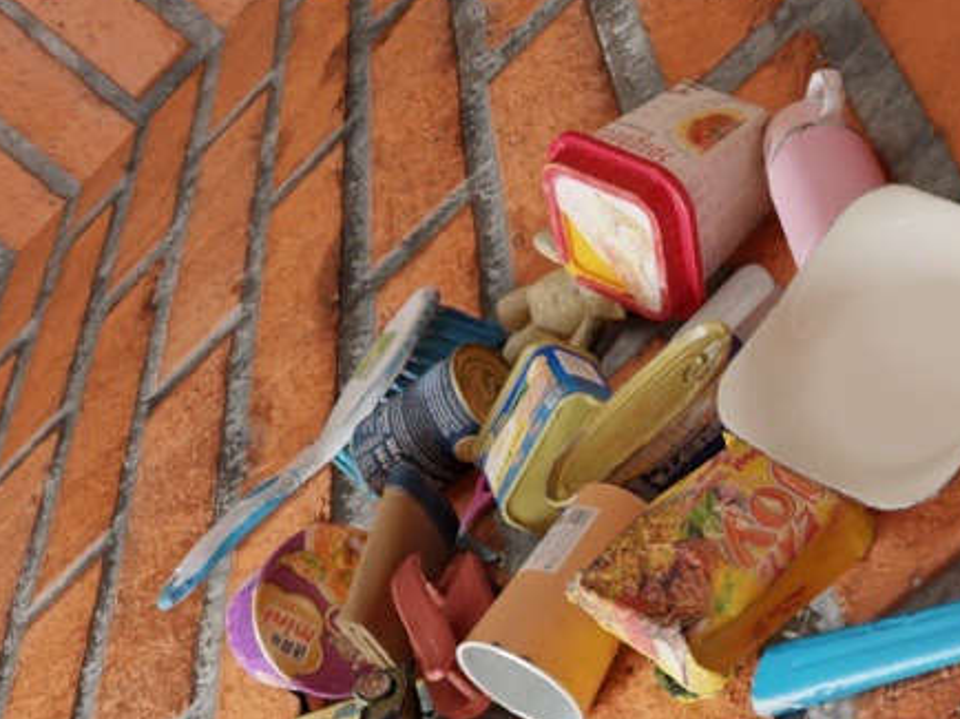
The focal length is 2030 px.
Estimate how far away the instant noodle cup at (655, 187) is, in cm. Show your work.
Edges: (675, 86), (673, 321)
Actual size across the line of sight ≈ 14.8 cm
Size in pixels = √((675 - 673)² + (321 - 86)²) = 235 px
Depth = focal length · actual size / size in pixels = 2030 · 14.8 / 235 = 127.8 cm
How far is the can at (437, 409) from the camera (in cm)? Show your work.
Edges: (356, 480), (509, 367)
Actual size across the line of sight ≈ 13.1 cm
Size in pixels = √((509 - 356)² + (480 - 367)²) = 190 px
Depth = focal length · actual size / size in pixels = 2030 · 13.1 / 190 = 140.0 cm
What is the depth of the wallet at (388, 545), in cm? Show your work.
Edges: (429, 476), (362, 665)
Actual size across the line of sight ≈ 12.6 cm
Size in pixels = √((429 - 362)² + (665 - 476)²) = 201 px
Depth = focal length · actual size / size in pixels = 2030 · 12.6 / 201 = 127.3 cm
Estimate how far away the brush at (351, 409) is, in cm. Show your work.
Edges: (438, 293), (165, 608)
Actual size across the line of sight ≈ 29.9 cm
Size in pixels = √((438 - 165)² + (608 - 293)²) = 417 px
Depth = focal length · actual size / size in pixels = 2030 · 29.9 / 417 = 145.6 cm
